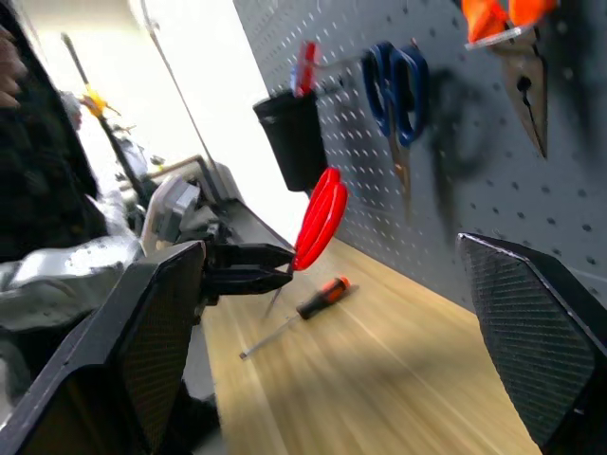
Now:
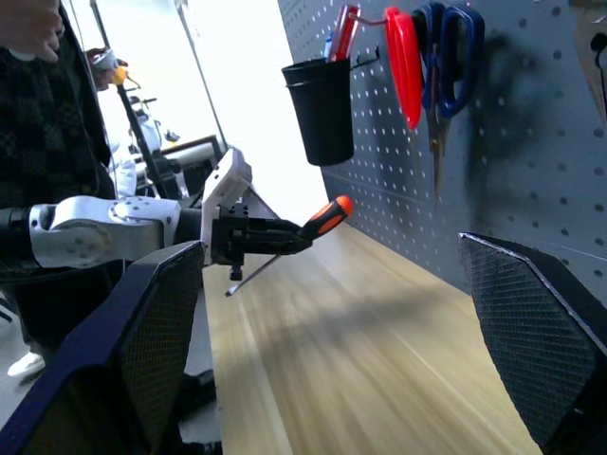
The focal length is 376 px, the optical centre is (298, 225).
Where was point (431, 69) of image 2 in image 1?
[386, 102]
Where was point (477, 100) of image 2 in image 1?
[434, 124]
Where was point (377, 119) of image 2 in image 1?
[349, 142]
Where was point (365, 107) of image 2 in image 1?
[337, 131]
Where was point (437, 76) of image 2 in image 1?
[393, 108]
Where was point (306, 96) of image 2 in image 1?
[278, 129]
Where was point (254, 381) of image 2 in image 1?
[256, 408]
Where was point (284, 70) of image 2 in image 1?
[254, 107]
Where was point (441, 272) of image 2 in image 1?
[425, 282]
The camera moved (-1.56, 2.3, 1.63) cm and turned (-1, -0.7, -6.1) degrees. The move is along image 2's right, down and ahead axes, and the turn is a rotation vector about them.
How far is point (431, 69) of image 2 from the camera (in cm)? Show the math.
In image 1: (386, 102)
Lens distortion: small
Without the rotation = (386, 102) rotated by (1, 0.7, 6.1) degrees = (404, 105)
Disparity in y = 105 - 69 = 36 px
Pixels from centre = 105 - 225 = -120 px
Depth = (focal length × move down - pixels from centre × move ahead) / disparity = (376 × 2.3 - (-120) × 1.63) / 36 = (864.8 - (-195.6)) / 36 = 1060.4 / 36 = 29.5 cm
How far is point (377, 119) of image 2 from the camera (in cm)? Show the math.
In image 1: (349, 142)
Lens distortion: small
Without the rotation = (349, 142) rotated by (1, 0.7, 6.1) degrees = (363, 141)
Disparity in y = 141 - 119 = 22 px
Pixels from centre = 141 - 225 = -84 px
Depth = (focal length × move down - pixels from centre × move ahead) / disparity = (376 × 2.3 - (-84) × 1.63) / 22 = (864.8 - (-136.92)) / 22 = 1001.72 / 22 = 45.5 cm
